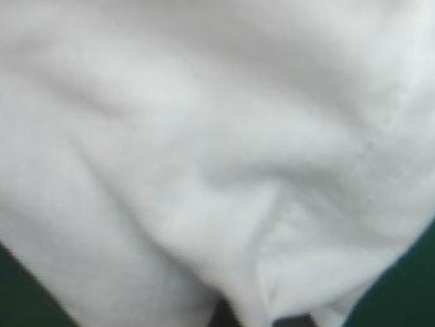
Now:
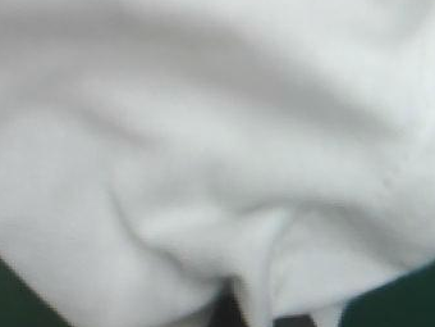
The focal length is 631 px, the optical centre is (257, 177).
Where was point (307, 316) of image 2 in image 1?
on the gripper
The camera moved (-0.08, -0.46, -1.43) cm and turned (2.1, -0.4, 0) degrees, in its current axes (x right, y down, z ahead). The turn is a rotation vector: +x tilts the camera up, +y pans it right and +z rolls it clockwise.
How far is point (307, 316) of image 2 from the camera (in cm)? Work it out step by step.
In image 1: it moves with the camera, so can't triangulate
Estimated depth ≈ 10.7 cm
